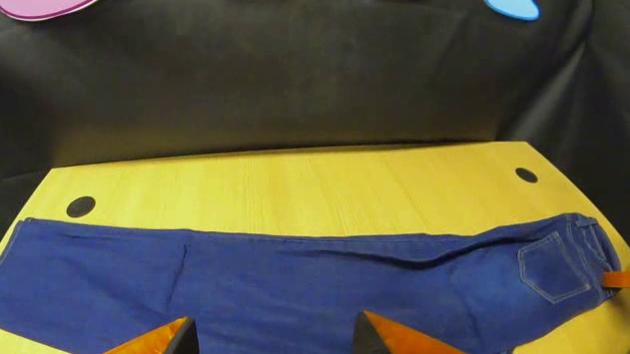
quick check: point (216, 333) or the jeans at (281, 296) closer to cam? Point (216, 333), I think.
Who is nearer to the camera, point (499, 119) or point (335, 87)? It's point (335, 87).
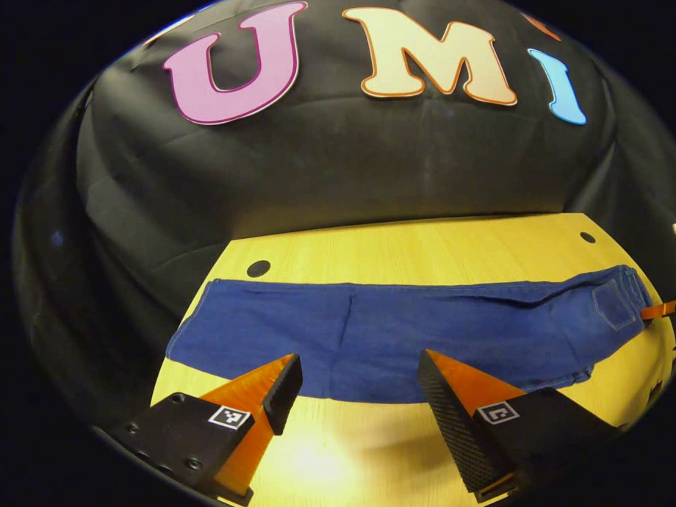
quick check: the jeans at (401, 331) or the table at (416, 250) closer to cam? The jeans, I think.
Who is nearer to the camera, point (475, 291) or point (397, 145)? It's point (475, 291).
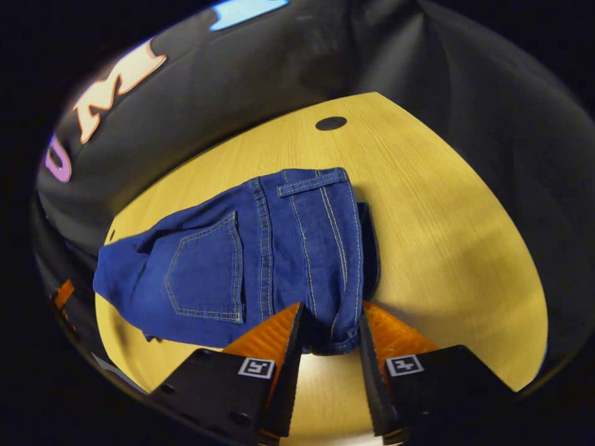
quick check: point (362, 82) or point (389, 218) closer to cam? Point (389, 218), I think.
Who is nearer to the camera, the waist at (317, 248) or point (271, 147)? It's the waist at (317, 248).
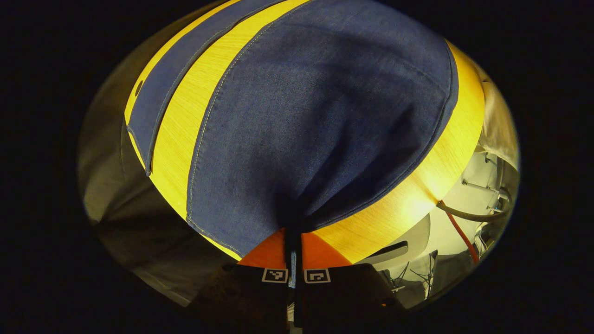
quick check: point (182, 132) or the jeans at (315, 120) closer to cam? The jeans at (315, 120), I think.
